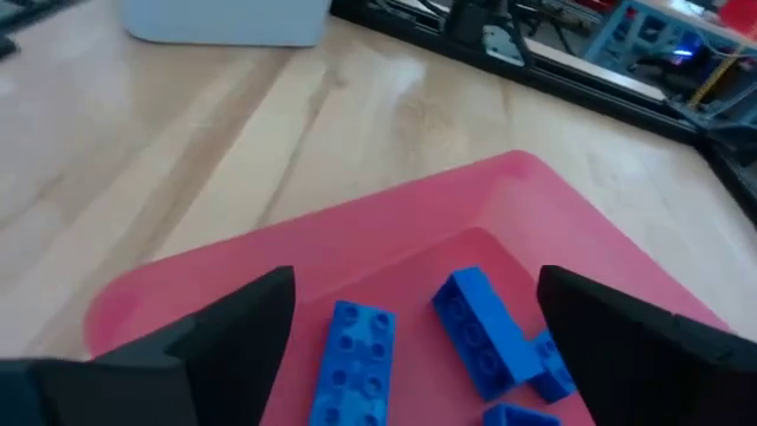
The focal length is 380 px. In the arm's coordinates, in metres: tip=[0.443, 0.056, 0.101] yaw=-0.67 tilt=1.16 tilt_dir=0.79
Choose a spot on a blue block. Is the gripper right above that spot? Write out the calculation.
Blue block: pixel (350, 402)
Where the gripper would land: (359, 385)
Gap right in the picture ≈ -0.004 m
Gap up in the picture ≈ -0.007 m
Picture right, in the arm's axes = (cos(yaw), sin(yaw)) = (cos(-0.67), sin(-0.67)) = (0.784, -0.621)
Picture up, in the arm's axes = (-sin(yaw), cos(yaw)) = (0.621, 0.784)
Move = gap right × picture right + gap up × picture up = -0.004 × (0.784, -0.621) + (-0.007) × (0.621, 0.784) = (-0.007, -0.003) m
New position = tip + move = (0.443, 0.056) + (-0.007, -0.003) = (0.436, 0.053) m
Length of the move = √((-0.007)² + (-0.003)²) = 0.008 m
Lined up (within 0.02 m)? 0.008 < 0.02, so yes
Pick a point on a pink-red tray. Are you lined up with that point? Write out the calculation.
Pink-red tray: pixel (492, 214)
Where the gripper would land: (359, 385)
Gap right in the picture ≈ 0.095 m
Gap up in the picture ≈ 0.134 m
Picture right, in the arm's axes = (cos(yaw), sin(yaw)) = (cos(-0.67), sin(-0.67)) = (0.784, -0.621)
Picture up, in the arm's axes = (-sin(yaw), cos(yaw)) = (0.621, 0.784)
Move = gap right × picture right + gap up × picture up = 0.095 × (0.784, -0.621) + 0.134 × (0.621, 0.784) = (0.158, 0.046) m
New position = tip + move = (0.443, 0.056) + (0.158, 0.046) = (0.601, 0.102) m
Length of the move = √(0.158² + 0.046²) = 0.165 m
Lined up (within 0.02 m)? 0.165 ≥ 0.02, so no
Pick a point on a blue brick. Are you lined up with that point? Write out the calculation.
Blue brick: pixel (552, 383)
Where the gripper would land: (359, 385)
Gap right in the picture ≈ 0.106 m
Gap up in the picture ≈ 0.015 m
Picture right, in the arm's axes = (cos(yaw), sin(yaw)) = (cos(-0.67), sin(-0.67)) = (0.784, -0.621)
Picture up, in the arm's axes = (-sin(yaw), cos(yaw)) = (0.621, 0.784)
Move = gap right × picture right + gap up × picture up = 0.106 × (0.784, -0.621) + 0.015 × (0.621, 0.784) = (0.092, -0.054) m
New position = tip + move = (0.443, 0.056) + (0.092, -0.054) = (0.535, 0.002) m
Length of the move = √(0.092² + (-0.054)²) = 0.107 m
Lined up (within 0.02 m)? 0.107 ≥ 0.02, so no
